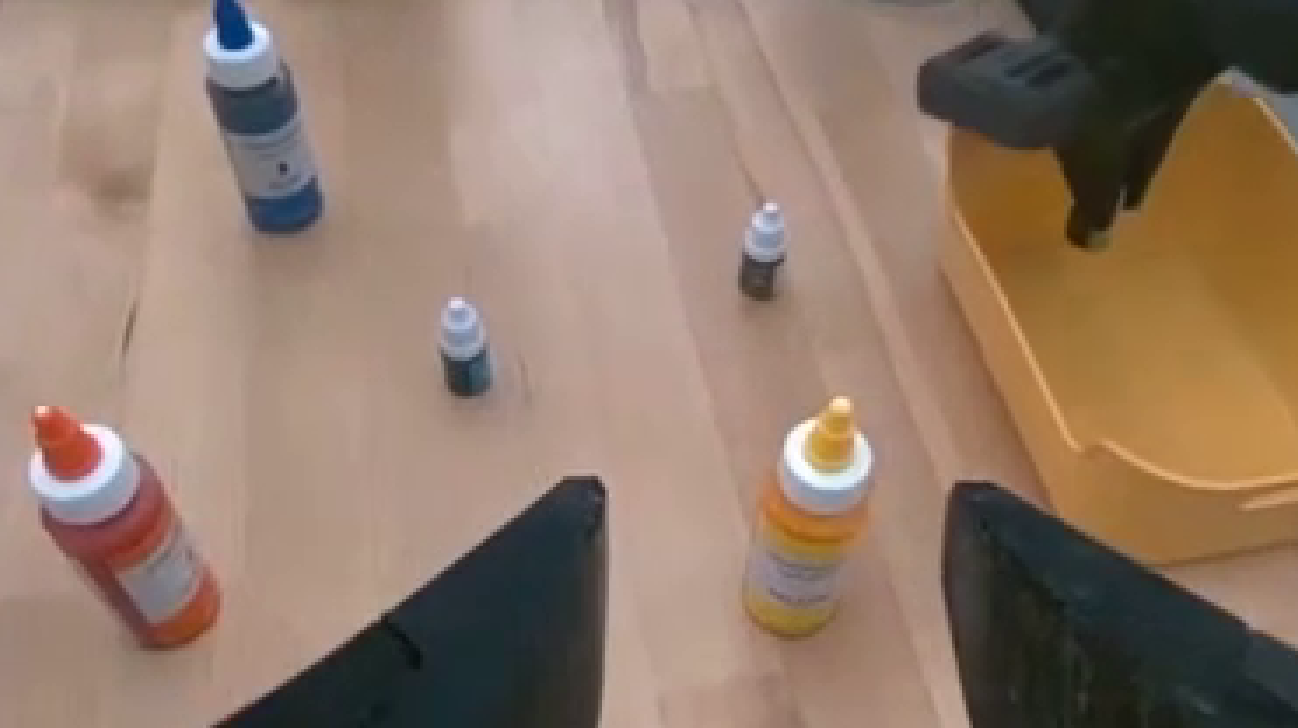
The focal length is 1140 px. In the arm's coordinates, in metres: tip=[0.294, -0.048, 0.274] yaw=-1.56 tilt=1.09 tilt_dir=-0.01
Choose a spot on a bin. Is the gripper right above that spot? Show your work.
Bin: pixel (1163, 337)
Going straight down, the gripper lands: below the image
Gap right in the image ≈ 0.216 m
Gap up in the image ≈ 0.281 m
Image right, in the arm's axes = (cos(yaw), sin(yaw)) = (cos(-1.56), sin(-1.56)) = (0.011, -1.000)
Image up, in the arm's axes = (-sin(yaw), cos(yaw)) = (1.000, 0.011)
Move = gap right × image right + gap up × image up = 0.216 × (0.011, -1.000) + 0.281 × (1.000, 0.011) = (0.283, -0.213) m
New position = tip + move = (0.294, -0.048) + (0.283, -0.213) = (0.577, -0.261) m
Distance to move = √(0.283² + (-0.213)²) = 0.354 m
Lined up (within 0.02 m)? 0.354 ≥ 0.02, so no
